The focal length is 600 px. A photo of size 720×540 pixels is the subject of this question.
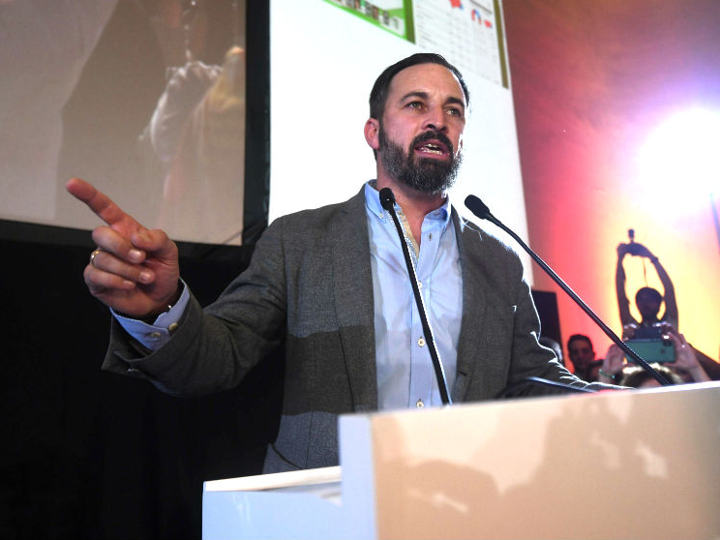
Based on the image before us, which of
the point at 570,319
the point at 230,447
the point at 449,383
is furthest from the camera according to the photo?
the point at 570,319

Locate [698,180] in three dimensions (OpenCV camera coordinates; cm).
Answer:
(195, -52, 342)

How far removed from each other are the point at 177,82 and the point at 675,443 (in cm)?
164

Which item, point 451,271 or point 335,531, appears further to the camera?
point 451,271

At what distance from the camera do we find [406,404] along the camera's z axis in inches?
53.2

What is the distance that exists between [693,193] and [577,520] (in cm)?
351

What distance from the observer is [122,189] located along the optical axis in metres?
1.61

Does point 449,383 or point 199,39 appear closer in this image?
point 449,383

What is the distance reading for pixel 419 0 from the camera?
2.32 metres

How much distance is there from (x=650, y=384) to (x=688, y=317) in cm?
156

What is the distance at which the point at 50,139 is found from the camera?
1494mm

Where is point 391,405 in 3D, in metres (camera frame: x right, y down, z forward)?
(0.07, 0.30, 1.34)

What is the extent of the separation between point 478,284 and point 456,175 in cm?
32

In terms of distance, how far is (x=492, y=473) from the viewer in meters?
0.41

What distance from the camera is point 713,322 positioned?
132 inches

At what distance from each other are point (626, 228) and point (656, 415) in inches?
119

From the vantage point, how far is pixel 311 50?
194 cm

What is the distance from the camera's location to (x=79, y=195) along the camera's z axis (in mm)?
779

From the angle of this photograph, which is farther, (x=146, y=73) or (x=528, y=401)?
(x=146, y=73)

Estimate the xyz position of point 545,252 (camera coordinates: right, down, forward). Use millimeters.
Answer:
(863, -83, 2779)

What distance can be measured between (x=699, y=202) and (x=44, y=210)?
10.9 feet

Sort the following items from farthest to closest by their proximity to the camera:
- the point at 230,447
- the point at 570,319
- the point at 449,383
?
the point at 570,319, the point at 230,447, the point at 449,383

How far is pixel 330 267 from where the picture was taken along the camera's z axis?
1.39 metres
